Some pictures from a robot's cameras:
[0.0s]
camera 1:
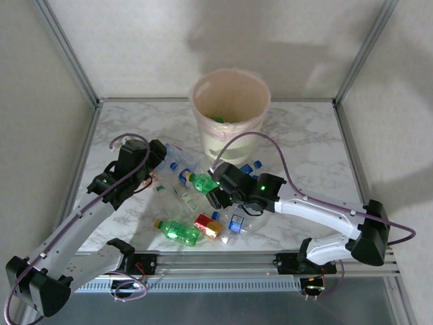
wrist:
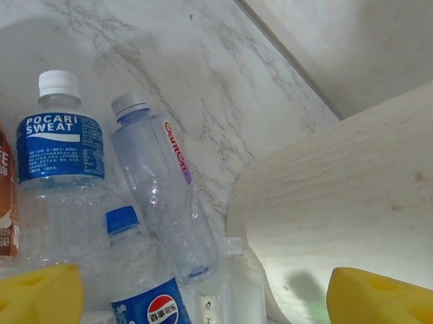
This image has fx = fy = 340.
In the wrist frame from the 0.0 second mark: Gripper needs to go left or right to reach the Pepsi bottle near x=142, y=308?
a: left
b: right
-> a
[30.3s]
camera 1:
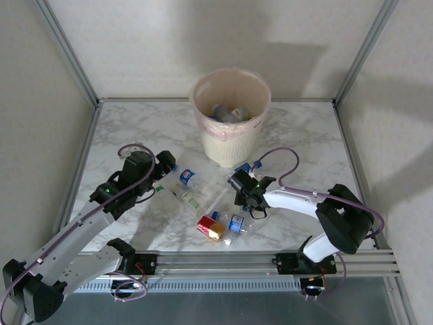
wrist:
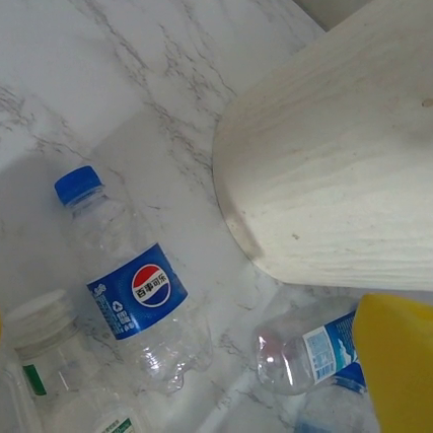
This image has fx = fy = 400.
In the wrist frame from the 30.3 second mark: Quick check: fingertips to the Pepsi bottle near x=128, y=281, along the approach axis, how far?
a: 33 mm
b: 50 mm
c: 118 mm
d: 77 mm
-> c
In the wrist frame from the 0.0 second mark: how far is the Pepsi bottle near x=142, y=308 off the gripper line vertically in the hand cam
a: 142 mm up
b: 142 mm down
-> b
